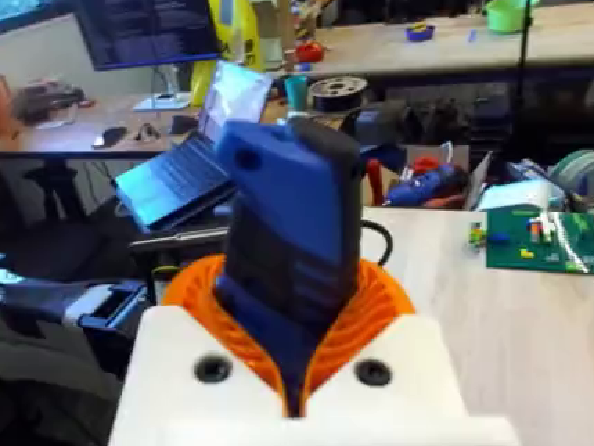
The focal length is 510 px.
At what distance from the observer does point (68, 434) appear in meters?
1.67

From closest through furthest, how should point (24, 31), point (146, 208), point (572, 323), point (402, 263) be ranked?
1. point (572, 323)
2. point (402, 263)
3. point (146, 208)
4. point (24, 31)

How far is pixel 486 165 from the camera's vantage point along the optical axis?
110.8cm

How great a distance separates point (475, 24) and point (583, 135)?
0.78 meters

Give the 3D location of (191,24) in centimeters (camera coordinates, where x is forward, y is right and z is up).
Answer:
(186.2, -38.9, 73.5)

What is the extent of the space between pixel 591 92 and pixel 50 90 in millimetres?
2579

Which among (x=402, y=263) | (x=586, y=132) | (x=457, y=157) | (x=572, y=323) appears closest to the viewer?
(x=572, y=323)

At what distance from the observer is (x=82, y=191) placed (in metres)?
2.93

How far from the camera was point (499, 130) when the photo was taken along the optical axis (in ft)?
9.00

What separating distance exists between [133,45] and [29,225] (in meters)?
0.86

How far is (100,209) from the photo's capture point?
3076 millimetres

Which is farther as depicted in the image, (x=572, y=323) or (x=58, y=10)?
(x=58, y=10)

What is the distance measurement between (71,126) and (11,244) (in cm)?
52.8

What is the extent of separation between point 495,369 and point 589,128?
6.273 feet

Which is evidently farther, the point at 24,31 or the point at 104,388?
the point at 24,31

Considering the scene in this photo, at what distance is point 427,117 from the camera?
2937mm

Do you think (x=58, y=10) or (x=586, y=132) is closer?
(x=586, y=132)

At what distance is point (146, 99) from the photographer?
2197 millimetres

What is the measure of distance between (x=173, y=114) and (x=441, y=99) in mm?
1840

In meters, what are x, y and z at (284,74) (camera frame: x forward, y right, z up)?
(2.214, -0.056, 0.650)

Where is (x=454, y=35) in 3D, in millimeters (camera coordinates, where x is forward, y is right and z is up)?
(2405, 736, 879)

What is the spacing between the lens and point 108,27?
78.45 inches

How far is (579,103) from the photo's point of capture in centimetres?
239.1
